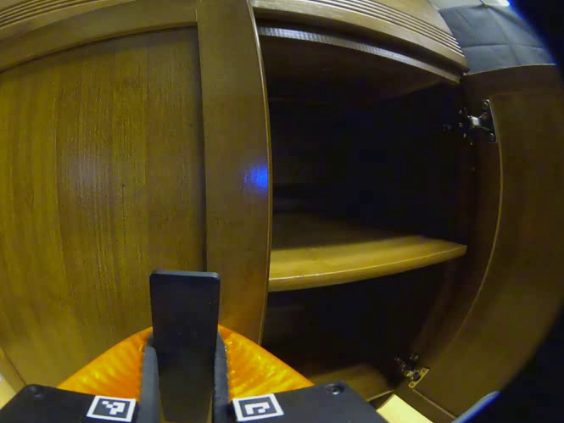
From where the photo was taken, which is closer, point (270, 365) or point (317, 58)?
point (270, 365)

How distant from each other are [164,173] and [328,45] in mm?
194

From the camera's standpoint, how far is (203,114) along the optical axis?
0.141 m

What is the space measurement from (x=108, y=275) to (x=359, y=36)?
311mm

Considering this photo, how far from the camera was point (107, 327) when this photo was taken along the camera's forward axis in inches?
5.91

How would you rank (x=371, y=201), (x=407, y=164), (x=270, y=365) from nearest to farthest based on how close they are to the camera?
(x=270, y=365)
(x=407, y=164)
(x=371, y=201)

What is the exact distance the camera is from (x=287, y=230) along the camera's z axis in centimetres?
37.3

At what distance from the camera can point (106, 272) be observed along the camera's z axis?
0.147 m

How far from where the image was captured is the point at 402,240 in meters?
0.320

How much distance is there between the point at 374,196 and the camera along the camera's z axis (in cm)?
47.8

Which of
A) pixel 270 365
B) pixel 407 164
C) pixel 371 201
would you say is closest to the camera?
pixel 270 365

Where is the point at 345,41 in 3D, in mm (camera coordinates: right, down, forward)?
(76, -169, 201)

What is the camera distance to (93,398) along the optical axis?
1.98 inches

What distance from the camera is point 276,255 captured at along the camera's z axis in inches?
10.26

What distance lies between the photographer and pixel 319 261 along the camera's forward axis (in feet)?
0.809

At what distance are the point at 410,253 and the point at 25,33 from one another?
0.430m

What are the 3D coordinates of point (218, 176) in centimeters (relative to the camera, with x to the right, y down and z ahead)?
(-3.5, -2.2, 14.6)

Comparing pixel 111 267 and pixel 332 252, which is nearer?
pixel 111 267

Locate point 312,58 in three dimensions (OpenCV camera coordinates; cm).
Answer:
(4.6, -17.4, 24.0)

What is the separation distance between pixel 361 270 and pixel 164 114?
209 mm

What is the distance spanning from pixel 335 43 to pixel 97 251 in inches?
10.63

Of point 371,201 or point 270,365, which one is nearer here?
point 270,365

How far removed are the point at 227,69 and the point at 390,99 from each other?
0.354 metres
